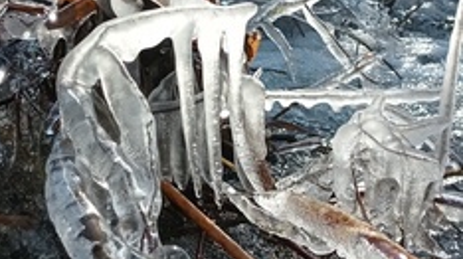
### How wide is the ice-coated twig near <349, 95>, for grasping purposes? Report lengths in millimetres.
That'd be about 16 mm.

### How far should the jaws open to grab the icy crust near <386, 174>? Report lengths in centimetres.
Best guess: 9.7 cm.

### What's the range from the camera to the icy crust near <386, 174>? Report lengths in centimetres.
It's 121.3 cm away.

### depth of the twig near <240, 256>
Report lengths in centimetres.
The camera is 117.8 cm from the twig near <240, 256>.

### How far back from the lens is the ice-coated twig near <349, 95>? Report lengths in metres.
1.263 m, roughly.

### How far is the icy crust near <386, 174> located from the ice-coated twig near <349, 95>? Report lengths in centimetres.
approx 8.1 cm

